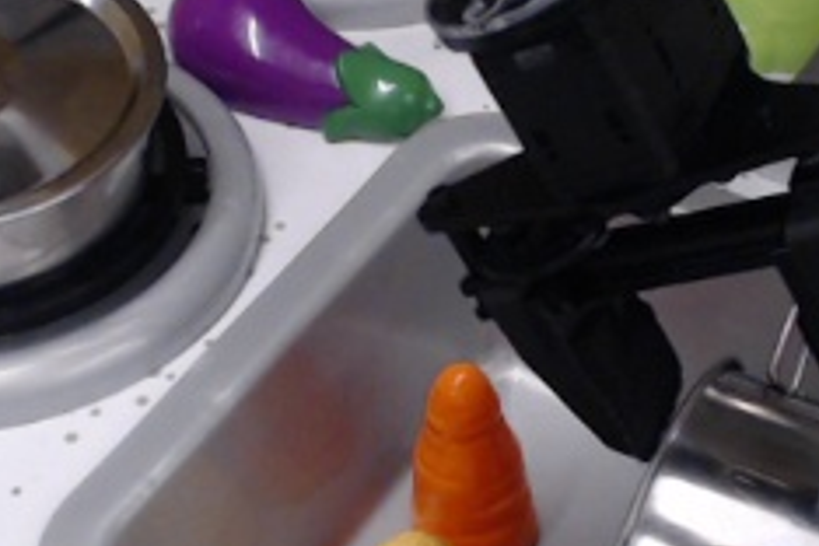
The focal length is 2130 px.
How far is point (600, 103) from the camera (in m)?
0.384
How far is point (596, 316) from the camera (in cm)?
44.3
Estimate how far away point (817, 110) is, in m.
0.385
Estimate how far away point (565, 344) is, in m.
0.426
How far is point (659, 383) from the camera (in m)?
0.452
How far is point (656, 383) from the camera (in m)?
0.451
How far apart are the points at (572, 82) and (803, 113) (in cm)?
4.2
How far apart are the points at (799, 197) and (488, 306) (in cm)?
7.9
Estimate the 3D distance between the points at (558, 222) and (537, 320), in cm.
2.4
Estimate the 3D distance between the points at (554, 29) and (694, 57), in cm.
3.7
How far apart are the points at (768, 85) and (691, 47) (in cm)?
1.6
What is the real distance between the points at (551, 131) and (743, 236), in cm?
4.2
